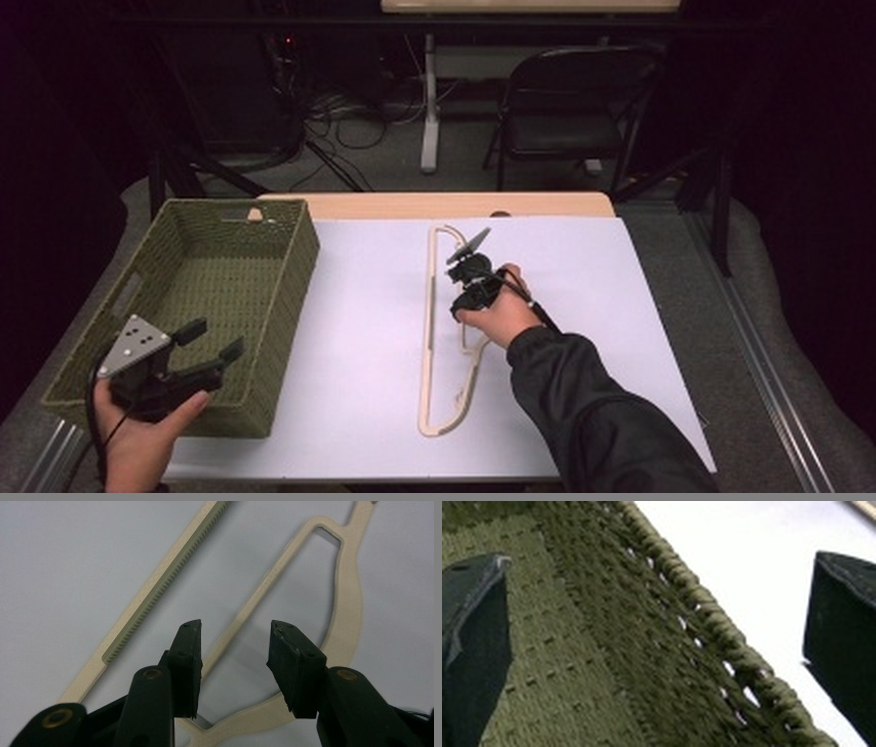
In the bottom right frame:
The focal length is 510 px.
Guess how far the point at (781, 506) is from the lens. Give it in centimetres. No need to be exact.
About 39 cm.

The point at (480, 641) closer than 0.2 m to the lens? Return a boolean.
True

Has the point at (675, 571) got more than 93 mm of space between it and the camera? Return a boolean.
True

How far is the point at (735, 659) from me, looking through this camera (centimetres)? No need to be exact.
About 15 cm.

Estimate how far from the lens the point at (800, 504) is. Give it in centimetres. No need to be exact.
About 40 cm.

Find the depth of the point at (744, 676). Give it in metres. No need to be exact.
About 0.15 m.

